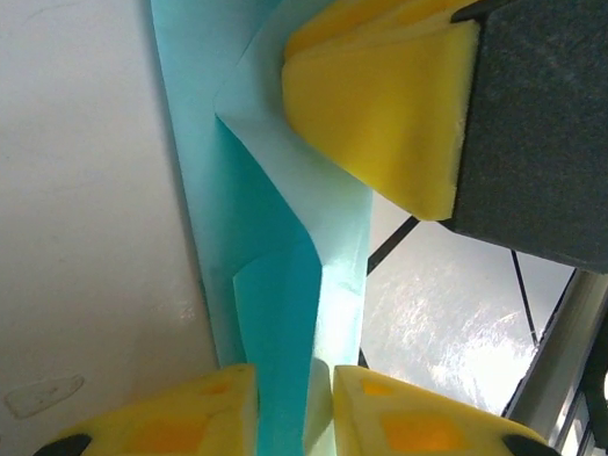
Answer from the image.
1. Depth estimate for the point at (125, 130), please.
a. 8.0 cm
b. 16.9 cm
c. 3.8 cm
a. 8.0 cm
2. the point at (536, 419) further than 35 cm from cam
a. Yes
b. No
b. No
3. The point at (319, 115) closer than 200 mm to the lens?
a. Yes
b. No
a. Yes
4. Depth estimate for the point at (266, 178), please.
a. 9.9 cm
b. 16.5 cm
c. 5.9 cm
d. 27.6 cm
a. 9.9 cm
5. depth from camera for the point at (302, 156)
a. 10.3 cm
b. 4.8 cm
a. 10.3 cm
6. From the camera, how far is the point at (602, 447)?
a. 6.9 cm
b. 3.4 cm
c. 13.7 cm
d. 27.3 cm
d. 27.3 cm
